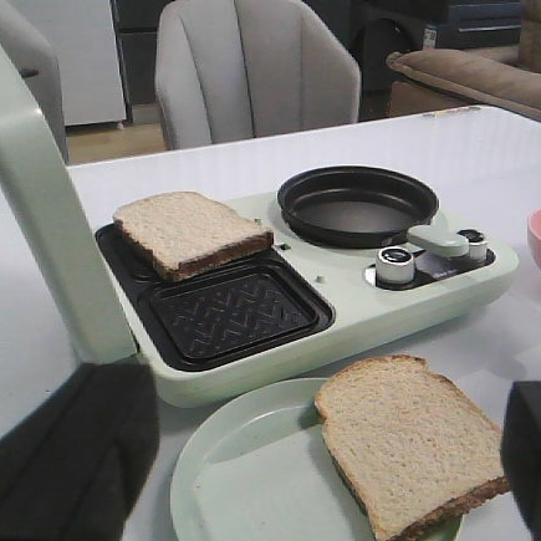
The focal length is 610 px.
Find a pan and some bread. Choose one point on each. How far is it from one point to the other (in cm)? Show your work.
Pan: pixel (338, 205), depth ~ 66.0 cm
Bread: pixel (413, 448), depth ~ 40.1 cm
Gap across the image ~ 19.3 cm
Depth gap = 66.0 - 40.1 = 25.9 cm
Straight-line distance = sqrt(gap across the image**2 + depth gap**2) = sqrt(19.3**2 + 25.9**2) = 32.3 cm
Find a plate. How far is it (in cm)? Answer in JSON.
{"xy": [266, 519], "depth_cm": 38.1}
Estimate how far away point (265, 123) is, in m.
1.484
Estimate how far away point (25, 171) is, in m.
0.296
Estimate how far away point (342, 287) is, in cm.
50.7
